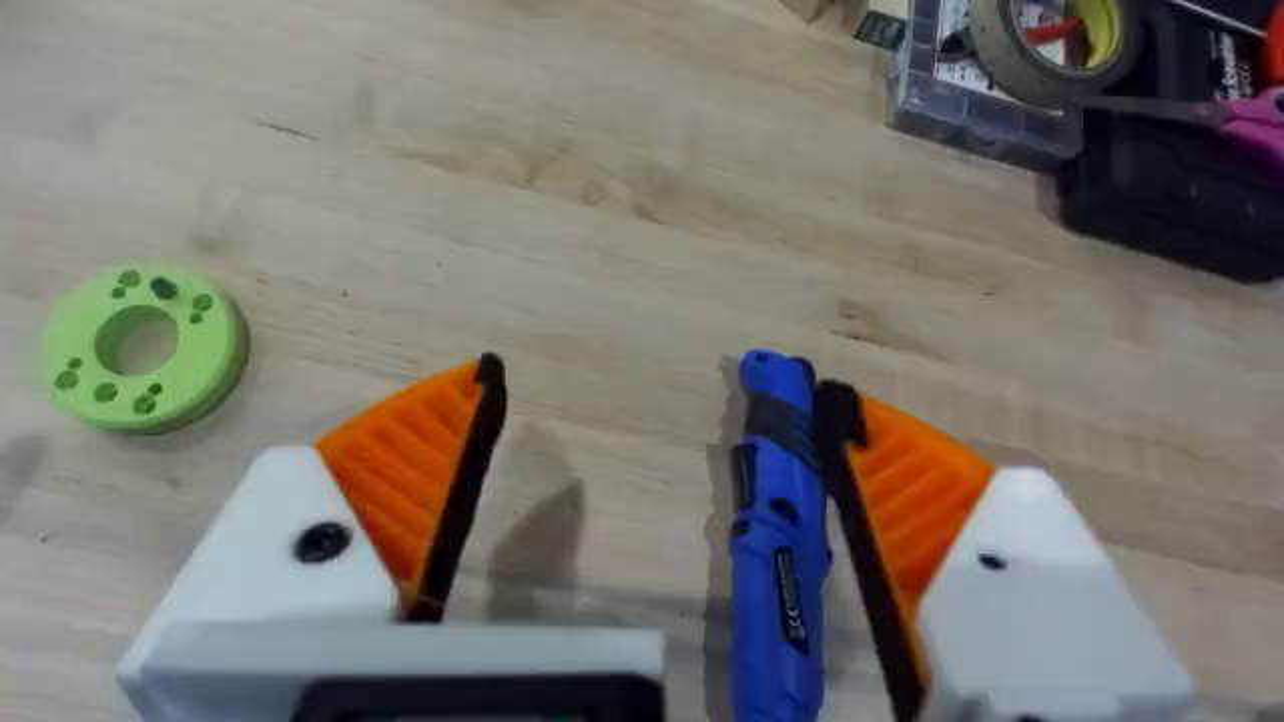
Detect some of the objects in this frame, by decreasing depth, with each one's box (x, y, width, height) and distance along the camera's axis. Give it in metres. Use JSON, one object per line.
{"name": "roll of tape", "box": [969, 0, 173, 108], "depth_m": 0.469}
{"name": "black plastic case", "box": [1057, 112, 227, 171], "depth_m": 0.462}
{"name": "blue electric screwdriver", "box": [730, 351, 101, 371], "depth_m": 0.364}
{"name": "green plastic ring", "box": [40, 263, 209, 170], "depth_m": 0.362}

